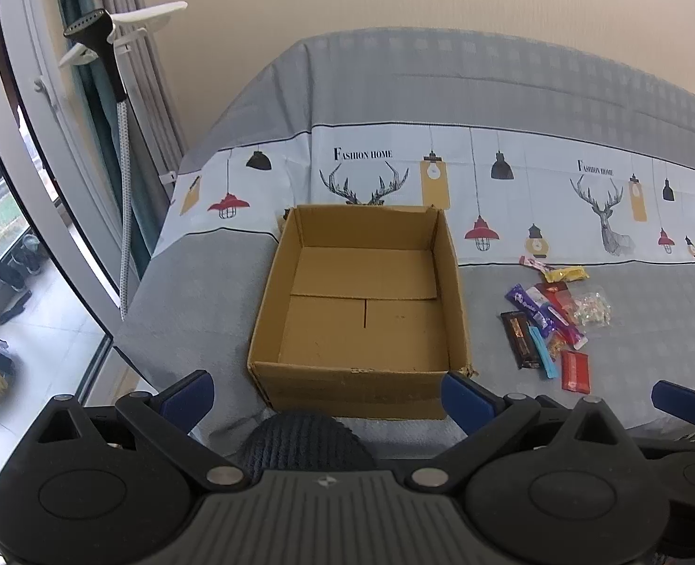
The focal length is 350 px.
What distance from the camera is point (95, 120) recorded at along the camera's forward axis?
663 millimetres

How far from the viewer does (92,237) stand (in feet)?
2.855

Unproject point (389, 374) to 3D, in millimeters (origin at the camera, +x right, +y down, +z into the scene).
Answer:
(53, 112, 416)

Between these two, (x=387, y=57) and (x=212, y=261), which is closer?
(x=212, y=261)

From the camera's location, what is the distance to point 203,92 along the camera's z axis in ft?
2.963

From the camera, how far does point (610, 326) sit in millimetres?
560

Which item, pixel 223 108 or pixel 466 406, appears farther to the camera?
pixel 223 108

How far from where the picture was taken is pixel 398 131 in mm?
713

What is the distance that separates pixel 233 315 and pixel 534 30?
1.052m

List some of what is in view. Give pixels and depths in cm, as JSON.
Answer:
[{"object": "pole", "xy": [124, 164], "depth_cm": 67.3}, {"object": "open cardboard box", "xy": [363, 305], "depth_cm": 60.3}]

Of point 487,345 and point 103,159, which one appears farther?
point 103,159

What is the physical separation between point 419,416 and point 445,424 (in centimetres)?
4.6

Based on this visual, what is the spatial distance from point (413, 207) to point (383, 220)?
0.061m

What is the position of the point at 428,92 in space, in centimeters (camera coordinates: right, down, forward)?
(19.1, -43.6, 70.4)

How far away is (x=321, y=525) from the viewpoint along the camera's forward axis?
47 millimetres

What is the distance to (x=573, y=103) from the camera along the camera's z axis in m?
0.687

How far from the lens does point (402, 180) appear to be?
2.356ft

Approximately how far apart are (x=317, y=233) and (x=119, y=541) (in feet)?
2.141
